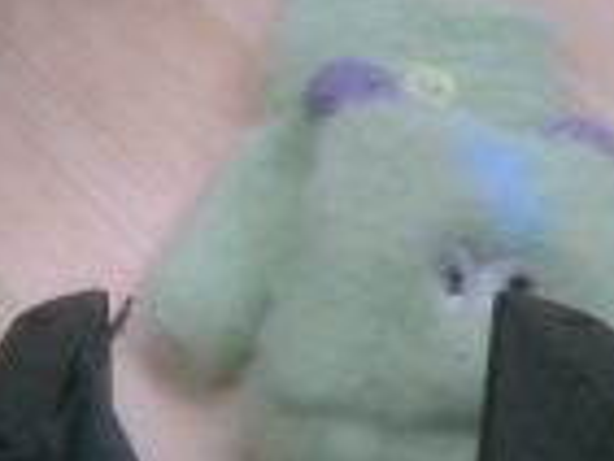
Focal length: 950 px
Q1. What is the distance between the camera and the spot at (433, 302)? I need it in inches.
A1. I'd say 5.6 inches.

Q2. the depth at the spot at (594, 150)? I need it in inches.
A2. Somewhere near 6.9 inches.

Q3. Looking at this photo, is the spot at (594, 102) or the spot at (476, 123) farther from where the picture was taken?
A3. The spot at (594, 102) is farther.

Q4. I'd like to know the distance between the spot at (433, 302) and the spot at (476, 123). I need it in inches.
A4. It's about 1.6 inches.

